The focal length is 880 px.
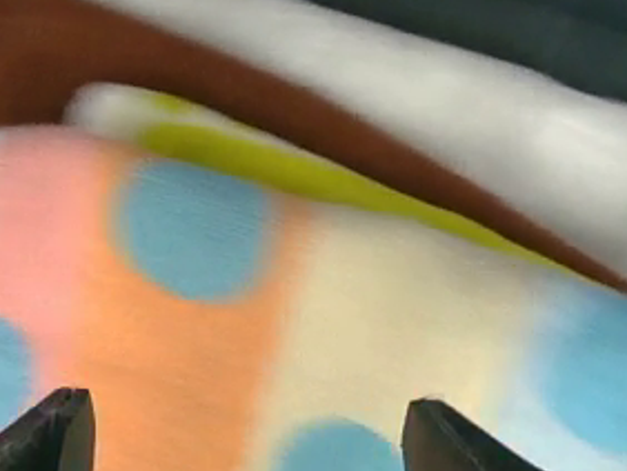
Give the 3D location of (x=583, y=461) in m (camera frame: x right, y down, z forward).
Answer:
(0.072, 0.060, 0.233)

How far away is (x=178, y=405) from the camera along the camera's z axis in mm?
253

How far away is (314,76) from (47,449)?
18.2 cm

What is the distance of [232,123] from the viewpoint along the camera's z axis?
25.8 centimetres

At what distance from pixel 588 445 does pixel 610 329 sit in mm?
32

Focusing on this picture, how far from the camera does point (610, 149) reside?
0.265 m

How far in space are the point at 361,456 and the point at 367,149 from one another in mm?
91

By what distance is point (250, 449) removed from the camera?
0.254 m

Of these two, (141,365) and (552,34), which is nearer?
(141,365)

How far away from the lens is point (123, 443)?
25.9 cm

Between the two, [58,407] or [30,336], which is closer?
[58,407]

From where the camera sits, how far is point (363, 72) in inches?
10.81

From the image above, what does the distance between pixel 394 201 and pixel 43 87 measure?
115 millimetres

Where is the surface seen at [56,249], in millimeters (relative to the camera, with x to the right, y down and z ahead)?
(-73, 4, 246)

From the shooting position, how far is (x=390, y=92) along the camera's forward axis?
272 mm

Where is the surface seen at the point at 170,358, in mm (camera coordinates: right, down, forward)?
(-42, 36, 250)

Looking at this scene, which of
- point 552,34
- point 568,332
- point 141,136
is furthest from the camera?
point 552,34

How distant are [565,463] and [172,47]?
0.548 ft

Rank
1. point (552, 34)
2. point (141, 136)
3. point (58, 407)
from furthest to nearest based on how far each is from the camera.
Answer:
point (552, 34)
point (141, 136)
point (58, 407)

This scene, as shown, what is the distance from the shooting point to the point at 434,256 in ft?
0.768

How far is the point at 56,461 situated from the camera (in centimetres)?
11.5

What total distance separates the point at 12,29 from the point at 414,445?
0.198 m

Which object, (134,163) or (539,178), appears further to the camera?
(539,178)
